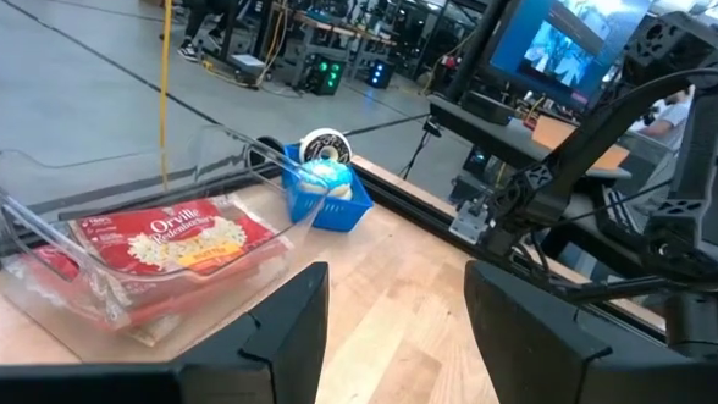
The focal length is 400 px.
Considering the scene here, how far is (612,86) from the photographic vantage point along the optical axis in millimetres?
508

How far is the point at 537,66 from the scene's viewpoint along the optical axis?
1067 millimetres

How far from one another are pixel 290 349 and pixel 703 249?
0.42 meters

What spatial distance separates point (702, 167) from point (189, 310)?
492mm

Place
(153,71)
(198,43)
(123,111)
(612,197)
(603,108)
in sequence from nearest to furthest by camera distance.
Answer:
(603,108) < (612,197) < (123,111) < (153,71) < (198,43)

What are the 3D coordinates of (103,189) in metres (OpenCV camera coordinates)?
(-0.238, -0.011, 0.365)

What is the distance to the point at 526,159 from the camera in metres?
0.98

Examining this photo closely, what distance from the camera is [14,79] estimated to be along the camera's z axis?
7.655ft

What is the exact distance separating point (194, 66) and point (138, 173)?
4.03 meters

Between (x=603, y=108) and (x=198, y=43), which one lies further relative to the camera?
(x=198, y=43)

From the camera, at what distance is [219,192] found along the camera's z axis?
0.53 metres

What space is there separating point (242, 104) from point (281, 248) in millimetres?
3384

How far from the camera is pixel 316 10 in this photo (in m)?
4.37

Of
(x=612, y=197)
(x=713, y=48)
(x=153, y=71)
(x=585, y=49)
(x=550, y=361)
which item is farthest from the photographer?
(x=153, y=71)

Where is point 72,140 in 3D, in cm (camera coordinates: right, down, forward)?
(-146.4, -31.2, 200.1)

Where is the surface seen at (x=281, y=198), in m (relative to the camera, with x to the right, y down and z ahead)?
(-0.114, -0.005, 0.580)

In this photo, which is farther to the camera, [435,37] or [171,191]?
[435,37]

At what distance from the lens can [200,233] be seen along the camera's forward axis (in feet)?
1.23

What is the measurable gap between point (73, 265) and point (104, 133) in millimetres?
2275

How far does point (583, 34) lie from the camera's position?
1098mm

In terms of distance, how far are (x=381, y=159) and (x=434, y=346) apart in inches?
119.27

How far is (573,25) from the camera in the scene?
105.1 centimetres

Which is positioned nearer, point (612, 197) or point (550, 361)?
point (550, 361)
